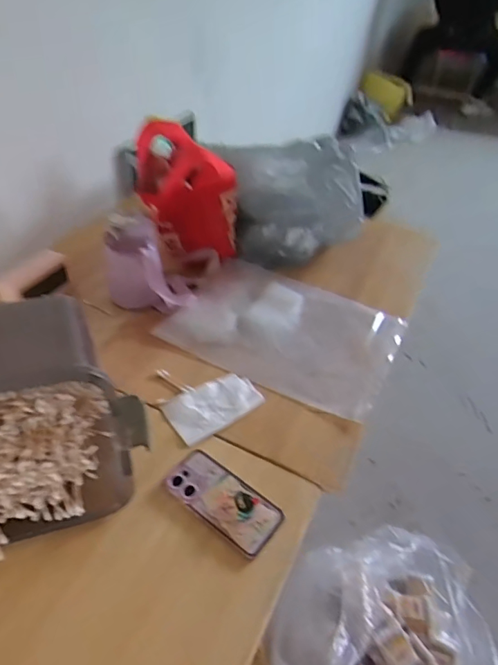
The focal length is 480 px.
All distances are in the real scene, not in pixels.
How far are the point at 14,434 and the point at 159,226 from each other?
1.804 ft

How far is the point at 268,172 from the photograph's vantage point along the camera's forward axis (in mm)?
1023

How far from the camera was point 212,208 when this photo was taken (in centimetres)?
100.7

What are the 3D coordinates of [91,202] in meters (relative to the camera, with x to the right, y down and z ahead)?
(-0.413, -0.340, 1.270)

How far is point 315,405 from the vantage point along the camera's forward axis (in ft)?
2.68

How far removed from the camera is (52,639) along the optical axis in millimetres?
532

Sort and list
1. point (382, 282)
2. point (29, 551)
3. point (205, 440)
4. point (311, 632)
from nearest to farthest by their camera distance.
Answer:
point (29, 551) < point (205, 440) < point (311, 632) < point (382, 282)

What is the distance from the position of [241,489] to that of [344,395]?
0.25 metres

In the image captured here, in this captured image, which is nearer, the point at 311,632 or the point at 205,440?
the point at 205,440

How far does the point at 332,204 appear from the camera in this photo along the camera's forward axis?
1039 mm

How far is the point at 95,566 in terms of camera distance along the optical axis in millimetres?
590

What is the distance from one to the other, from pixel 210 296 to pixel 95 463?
46.5cm

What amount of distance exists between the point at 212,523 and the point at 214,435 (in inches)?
5.61

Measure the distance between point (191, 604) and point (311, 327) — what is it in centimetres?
51.6

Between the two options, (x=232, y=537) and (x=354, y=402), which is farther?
(x=354, y=402)

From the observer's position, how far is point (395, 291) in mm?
1202

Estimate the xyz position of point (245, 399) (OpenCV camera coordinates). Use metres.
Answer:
(-0.006, 0.108, 0.786)

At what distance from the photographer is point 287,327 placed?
942 millimetres

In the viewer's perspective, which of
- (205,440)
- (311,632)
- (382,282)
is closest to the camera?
(205,440)

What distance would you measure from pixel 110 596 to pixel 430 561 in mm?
808

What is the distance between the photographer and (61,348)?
1.819 feet

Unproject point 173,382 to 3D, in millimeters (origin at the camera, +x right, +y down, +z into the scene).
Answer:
(-127, 85, 818)

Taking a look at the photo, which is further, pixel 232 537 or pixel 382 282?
pixel 382 282
